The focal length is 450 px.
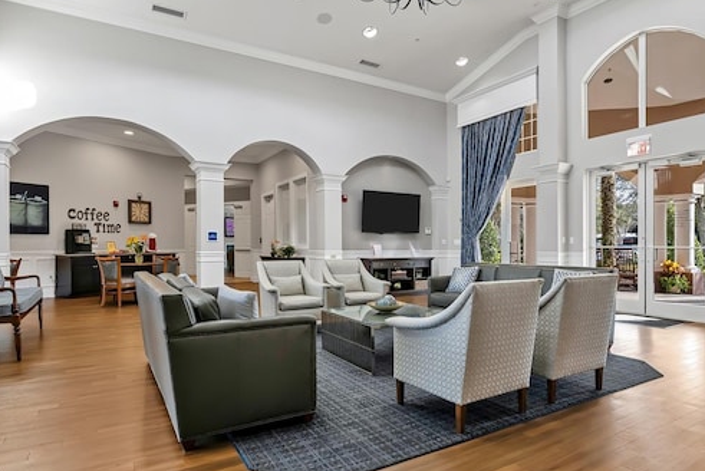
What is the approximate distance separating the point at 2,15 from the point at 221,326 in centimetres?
634

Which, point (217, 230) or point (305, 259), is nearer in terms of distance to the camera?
point (217, 230)

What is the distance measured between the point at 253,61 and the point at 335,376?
20.1 ft

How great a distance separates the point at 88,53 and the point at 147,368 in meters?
5.01

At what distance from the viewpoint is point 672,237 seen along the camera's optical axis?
19.8ft

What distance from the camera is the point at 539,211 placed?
24.2 ft

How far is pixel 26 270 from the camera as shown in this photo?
347 inches

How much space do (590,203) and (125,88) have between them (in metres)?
7.30

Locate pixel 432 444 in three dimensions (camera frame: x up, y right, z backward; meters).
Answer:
(-1.13, 0.44, -2.38)

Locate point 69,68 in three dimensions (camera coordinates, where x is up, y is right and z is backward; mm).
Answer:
(2337, -3952, -6535)

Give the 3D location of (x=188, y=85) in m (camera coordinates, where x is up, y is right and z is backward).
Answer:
(2.38, -2.59, -7.32)

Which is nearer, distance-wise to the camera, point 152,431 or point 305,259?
point 152,431

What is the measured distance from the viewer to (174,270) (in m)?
8.85

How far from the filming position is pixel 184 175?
11079mm

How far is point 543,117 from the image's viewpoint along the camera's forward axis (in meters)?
7.33

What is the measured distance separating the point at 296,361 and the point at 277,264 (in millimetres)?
3578

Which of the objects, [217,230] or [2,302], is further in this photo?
[217,230]

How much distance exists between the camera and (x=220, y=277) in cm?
758

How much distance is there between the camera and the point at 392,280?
950 cm

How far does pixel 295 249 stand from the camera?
9.78 metres

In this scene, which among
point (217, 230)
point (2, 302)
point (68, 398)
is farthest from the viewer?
point (217, 230)

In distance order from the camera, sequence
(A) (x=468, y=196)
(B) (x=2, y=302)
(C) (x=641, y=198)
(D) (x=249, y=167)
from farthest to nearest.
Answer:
(D) (x=249, y=167), (A) (x=468, y=196), (C) (x=641, y=198), (B) (x=2, y=302)

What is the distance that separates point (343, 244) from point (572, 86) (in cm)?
504
